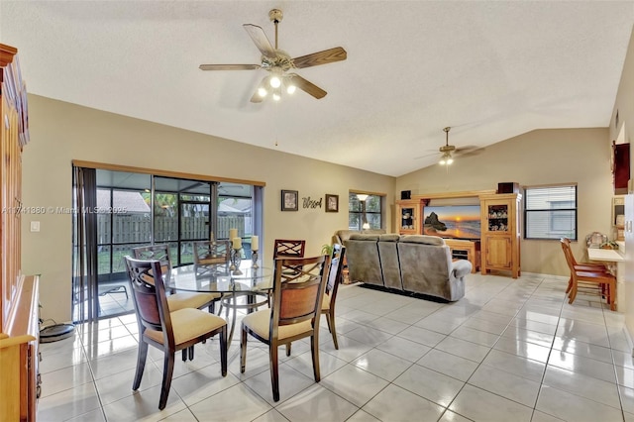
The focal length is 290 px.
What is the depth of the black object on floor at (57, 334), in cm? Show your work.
Edge pixels: (39, 337), (74, 327)
Actual size ~ 39.6 cm
Size in the image = sqrt((74 - 39)**2 + (337 - 327)**2) = 36 px
Distance = focal length * actual size / size in the image = 290 * 39.6 / 36 = 319.0 cm
